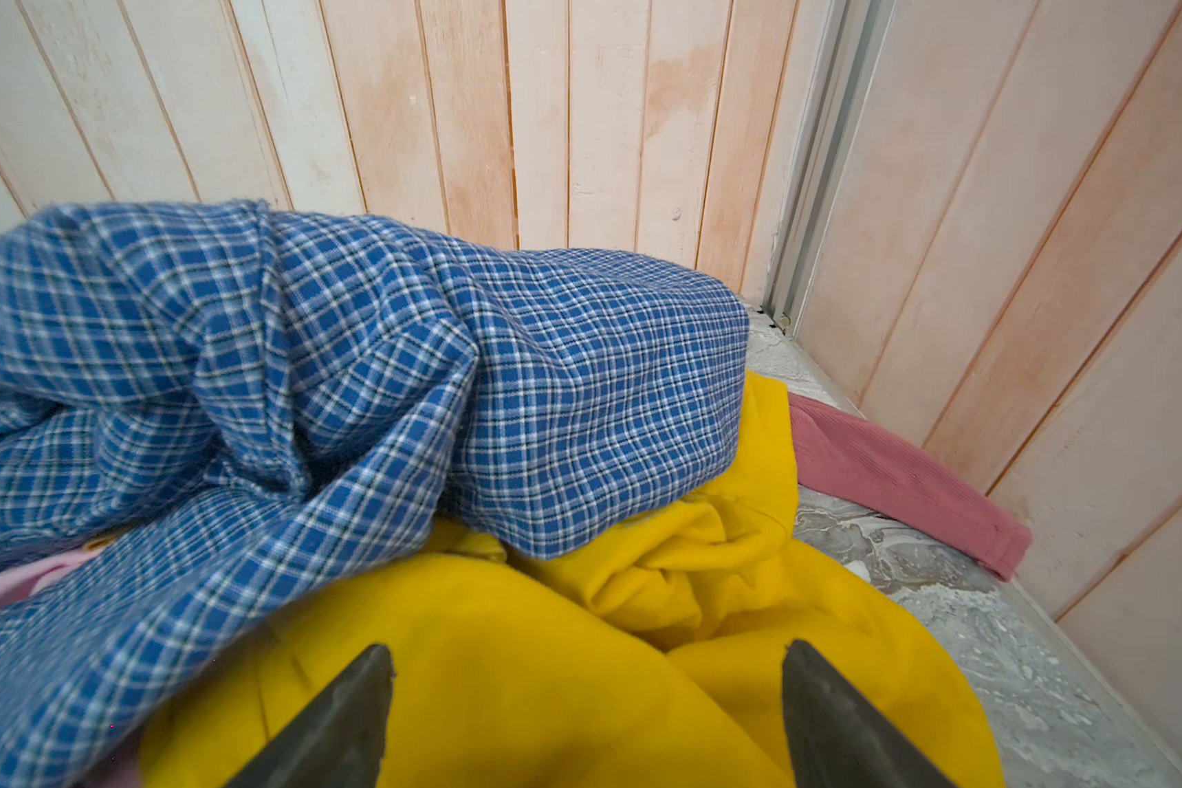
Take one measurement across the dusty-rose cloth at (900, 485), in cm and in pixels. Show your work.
True size ≈ 4.3 cm
Edges: (887, 516), (918, 449)
Size in pixels = √((918 − 887)² + (516 − 449)²) = 74 px
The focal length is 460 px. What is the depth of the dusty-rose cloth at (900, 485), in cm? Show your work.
Distance = focal length × true size / size in pixels = 460 × 4.3 / 74 = 26.7 cm
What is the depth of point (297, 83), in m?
0.373
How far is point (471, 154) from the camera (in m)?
0.412
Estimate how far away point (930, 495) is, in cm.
25.5
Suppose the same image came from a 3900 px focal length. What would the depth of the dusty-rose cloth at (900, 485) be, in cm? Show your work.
Distance = focal length × true size / size in pixels = 3900 × 4.3 / 74 = 226.6 cm
